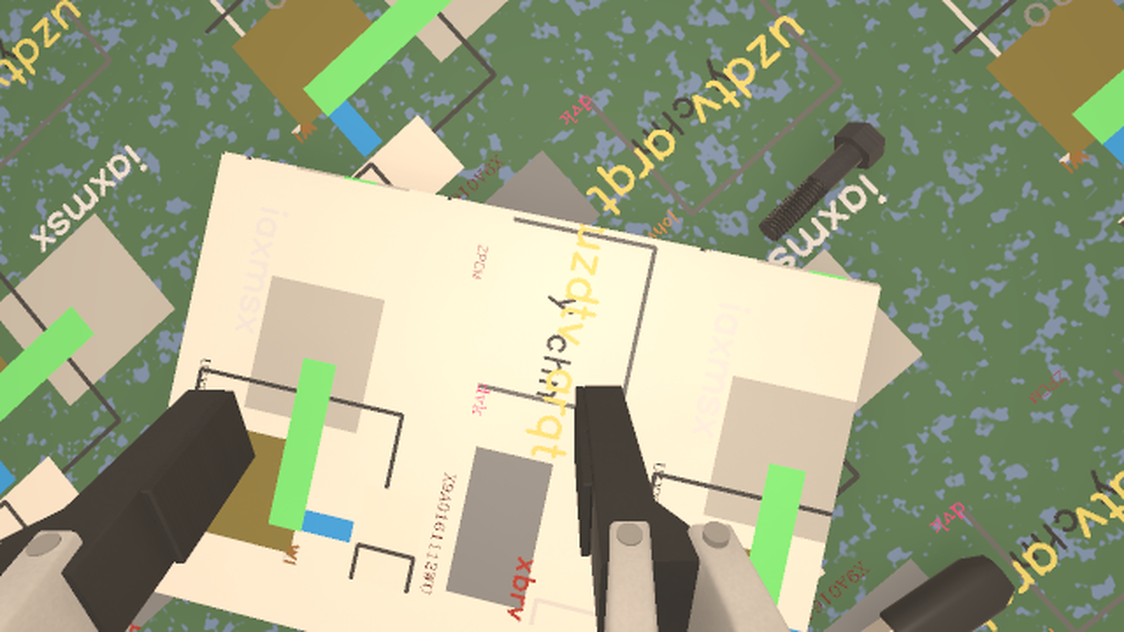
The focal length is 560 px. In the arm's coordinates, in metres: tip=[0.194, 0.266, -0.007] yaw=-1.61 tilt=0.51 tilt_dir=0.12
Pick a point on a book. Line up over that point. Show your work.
Book: pixel (466, 402)
Going straight down, the gripper lands at: (441, 405)
Offset right in the image ~ 0.008 m
Offset up in the image ~ 0.000 m
Image right, in the arm's axes = (cos(yaw), sin(yaw)) = (cos(-1.61), sin(-1.61)) = (-0.039, -0.999)
Image up, in the arm's axes = (-sin(yaw), cos(yaw)) = (0.999, -0.039)
Move = offset right * image right + offset up * image up = 0.008 * (-0.039, -0.999) + 0.000 * (0.999, -0.039) = (0.000, -0.008) m
Target = tip + move = (0.194, 0.266) + (0.000, -0.008) = (0.194, 0.258) m
Length of the move = sqrt(0.000**2 + (-0.008)**2) = 0.008 m
Lined up before the move (within 0.02 m)? 0.008 < 0.02, so yes
